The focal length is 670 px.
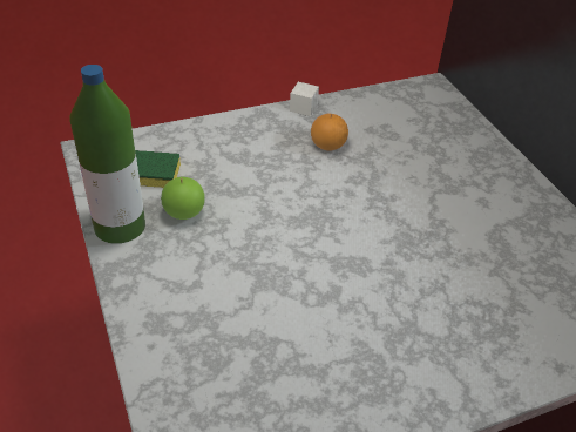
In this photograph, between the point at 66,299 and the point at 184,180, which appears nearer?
the point at 184,180

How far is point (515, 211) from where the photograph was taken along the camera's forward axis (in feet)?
4.09

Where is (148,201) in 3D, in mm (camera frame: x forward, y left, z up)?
(1224, 254, 27)

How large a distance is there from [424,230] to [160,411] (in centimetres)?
55.9

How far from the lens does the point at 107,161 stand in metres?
1.02

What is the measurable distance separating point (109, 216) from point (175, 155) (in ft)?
0.75

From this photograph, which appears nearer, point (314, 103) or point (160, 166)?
point (160, 166)

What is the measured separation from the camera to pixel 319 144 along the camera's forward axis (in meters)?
1.33

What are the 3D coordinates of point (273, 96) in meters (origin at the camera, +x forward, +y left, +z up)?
(2.879, 0.060, 0.512)

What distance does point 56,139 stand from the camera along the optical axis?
2.60m

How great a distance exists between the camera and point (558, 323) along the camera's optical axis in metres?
1.06

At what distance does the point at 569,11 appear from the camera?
1168 millimetres

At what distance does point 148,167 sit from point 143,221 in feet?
0.44

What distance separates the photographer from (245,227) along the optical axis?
1186 mm

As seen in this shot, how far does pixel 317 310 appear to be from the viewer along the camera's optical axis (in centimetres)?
105.7

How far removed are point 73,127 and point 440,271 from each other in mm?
632
